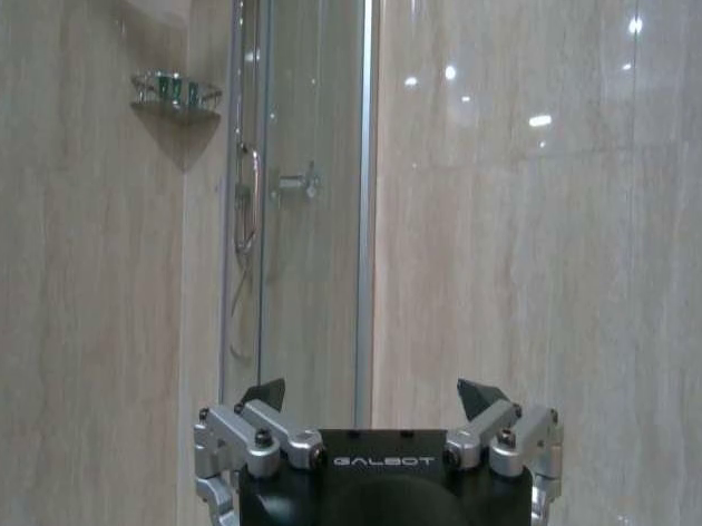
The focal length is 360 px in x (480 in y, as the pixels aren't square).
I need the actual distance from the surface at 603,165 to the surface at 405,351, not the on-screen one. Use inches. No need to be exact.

21 inches

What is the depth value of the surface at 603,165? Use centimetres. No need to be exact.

74 centimetres

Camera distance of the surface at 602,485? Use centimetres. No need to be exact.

72 centimetres

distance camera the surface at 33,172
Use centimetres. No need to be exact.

107 centimetres

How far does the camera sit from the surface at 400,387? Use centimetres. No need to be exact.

95 centimetres

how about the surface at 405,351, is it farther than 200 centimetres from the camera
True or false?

False

